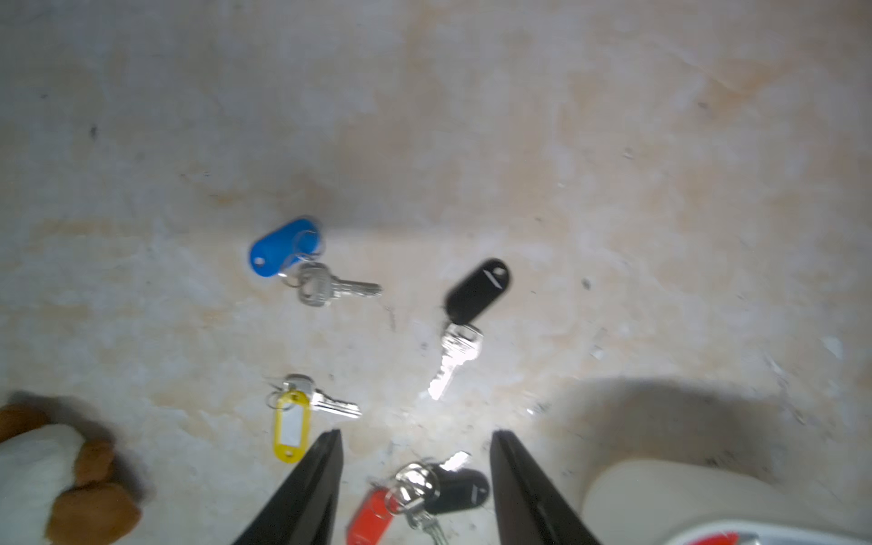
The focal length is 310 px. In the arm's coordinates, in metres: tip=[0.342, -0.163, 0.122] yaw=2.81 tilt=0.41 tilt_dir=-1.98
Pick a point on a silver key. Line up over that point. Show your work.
Silver key: pixel (461, 337)
Where the gripper would land: (421, 344)
Gap right in the picture ≈ 0.027 m
Gap up in the picture ≈ 0.004 m
Picture right, in the arm's axes = (cos(yaw), sin(yaw)) = (cos(2.81), sin(2.81)) = (-0.946, 0.326)
Picture up, in the arm's axes = (-sin(yaw), cos(yaw)) = (-0.326, -0.946)
Move = gap right × picture right + gap up × picture up = 0.027 × (-0.946, 0.326) + 0.004 × (-0.326, -0.946) = (-0.027, 0.005) m
New position = tip + move = (0.342, -0.163) + (-0.027, 0.005) = (0.315, -0.158) m
Length of the move = √((-0.027)² + 0.005²) = 0.027 m
Lined up already (within 0.02 m)? 0.027 ≥ 0.02, so no
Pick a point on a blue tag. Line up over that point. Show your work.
Blue tag: pixel (298, 237)
Where the gripper would land: (421, 344)
Gap right in the picture ≈ -0.077 m
Gap up in the picture ≈ 0.066 m
Picture right, in the arm's axes = (cos(yaw), sin(yaw)) = (cos(2.81), sin(2.81)) = (-0.946, 0.326)
Picture up, in the arm's axes = (-sin(yaw), cos(yaw)) = (-0.326, -0.946)
Move = gap right × picture right + gap up × picture up = -0.077 × (-0.946, 0.326) + 0.066 × (-0.326, -0.946) = (0.051, -0.088) m
New position = tip + move = (0.342, -0.163) + (0.051, -0.088) = (0.393, -0.251) m
Length of the move = √(0.051² + (-0.088)²) = 0.102 m
Lined up already (within 0.02 m)? 0.102 ≥ 0.02, so no
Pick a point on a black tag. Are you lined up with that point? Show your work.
Black tag: pixel (483, 286)
Where the gripper would land: (421, 344)
Gap right in the picture ≈ 0.039 m
Gap up in the picture ≈ 0.036 m
Picture right, in the arm's axes = (cos(yaw), sin(yaw)) = (cos(2.81), sin(2.81)) = (-0.946, 0.326)
Picture up, in the arm's axes = (-sin(yaw), cos(yaw)) = (-0.326, -0.946)
Move = gap right × picture right + gap up × picture up = 0.039 × (-0.946, 0.326) + 0.036 × (-0.326, -0.946) = (-0.049, -0.021) m
New position = tip + move = (0.342, -0.163) + (-0.049, -0.021) = (0.293, -0.184) m
Length of the move = √((-0.049)² + (-0.021)²) = 0.053 m
Lined up (within 0.02 m)? 0.053 ≥ 0.02, so no
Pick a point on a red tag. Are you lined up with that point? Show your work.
Red tag: pixel (370, 523)
Where the gripper would land: (421, 344)
Gap right in the picture ≈ -0.035 m
Gap up in the picture ≈ -0.119 m
Picture right, in the arm's axes = (cos(yaw), sin(yaw)) = (cos(2.81), sin(2.81)) = (-0.946, 0.326)
Picture up, in the arm's axes = (-sin(yaw), cos(yaw)) = (-0.326, -0.946)
Move = gap right × picture right + gap up × picture up = -0.035 × (-0.946, 0.326) + (-0.119) × (-0.326, -0.946) = (0.072, 0.101) m
New position = tip + move = (0.342, -0.163) + (0.072, 0.101) = (0.414, -0.062) m
Length of the move = √(0.072² + 0.101²) = 0.124 m
Lined up (within 0.02 m)? 0.124 ≥ 0.02, so no
